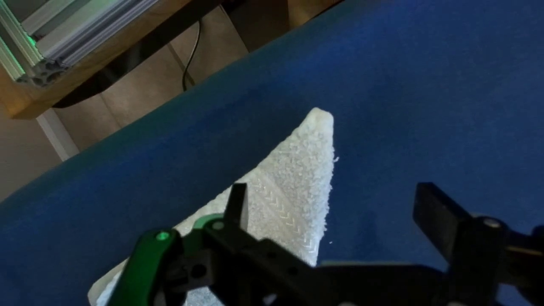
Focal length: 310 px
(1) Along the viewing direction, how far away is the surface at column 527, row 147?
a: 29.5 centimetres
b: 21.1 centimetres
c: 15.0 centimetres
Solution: b
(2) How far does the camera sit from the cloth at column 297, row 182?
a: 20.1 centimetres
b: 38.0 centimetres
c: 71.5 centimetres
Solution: a
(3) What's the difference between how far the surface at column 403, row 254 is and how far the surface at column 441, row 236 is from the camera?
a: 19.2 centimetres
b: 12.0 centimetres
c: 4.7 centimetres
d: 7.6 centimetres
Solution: d
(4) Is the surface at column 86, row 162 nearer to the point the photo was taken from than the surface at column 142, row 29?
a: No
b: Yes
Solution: b
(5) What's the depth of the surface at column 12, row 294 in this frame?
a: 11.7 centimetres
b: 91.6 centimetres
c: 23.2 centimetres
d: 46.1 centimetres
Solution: c
